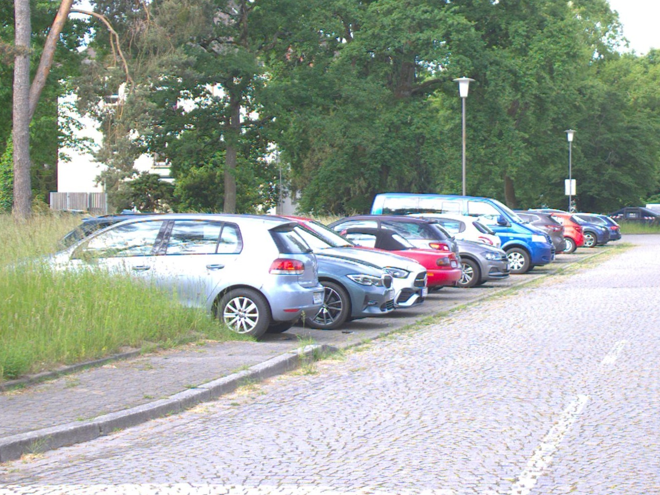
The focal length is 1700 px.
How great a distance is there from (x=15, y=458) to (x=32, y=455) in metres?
0.16

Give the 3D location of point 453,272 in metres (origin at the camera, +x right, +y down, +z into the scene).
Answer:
(2.13, 0.43, 29.36)

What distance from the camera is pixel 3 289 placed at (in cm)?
1473

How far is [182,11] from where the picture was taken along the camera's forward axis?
232ft

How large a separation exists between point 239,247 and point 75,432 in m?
8.30

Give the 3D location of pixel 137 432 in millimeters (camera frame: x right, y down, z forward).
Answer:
(-1386, 1325, 12264)

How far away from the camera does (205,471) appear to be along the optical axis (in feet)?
33.9

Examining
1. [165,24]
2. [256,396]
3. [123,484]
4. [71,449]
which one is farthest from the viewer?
[165,24]

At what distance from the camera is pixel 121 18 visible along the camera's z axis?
69.3m

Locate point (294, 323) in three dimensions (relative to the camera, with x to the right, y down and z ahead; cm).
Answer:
(-44, 92, 2081)

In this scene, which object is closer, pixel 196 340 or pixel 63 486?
pixel 63 486

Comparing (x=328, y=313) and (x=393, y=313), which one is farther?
(x=393, y=313)

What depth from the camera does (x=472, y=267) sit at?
32508 mm

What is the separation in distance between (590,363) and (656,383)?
188 cm

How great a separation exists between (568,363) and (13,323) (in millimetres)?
5694

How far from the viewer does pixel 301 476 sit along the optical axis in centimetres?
1000

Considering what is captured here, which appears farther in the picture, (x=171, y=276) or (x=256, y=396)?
(x=171, y=276)

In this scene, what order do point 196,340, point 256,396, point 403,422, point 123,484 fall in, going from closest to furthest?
point 123,484 < point 403,422 < point 256,396 < point 196,340

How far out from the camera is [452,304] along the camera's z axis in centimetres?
2878

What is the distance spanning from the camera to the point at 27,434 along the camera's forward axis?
37.5 ft

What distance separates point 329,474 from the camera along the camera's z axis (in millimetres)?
10106

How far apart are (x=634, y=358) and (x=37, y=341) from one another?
255 inches

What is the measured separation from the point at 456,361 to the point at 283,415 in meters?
4.68
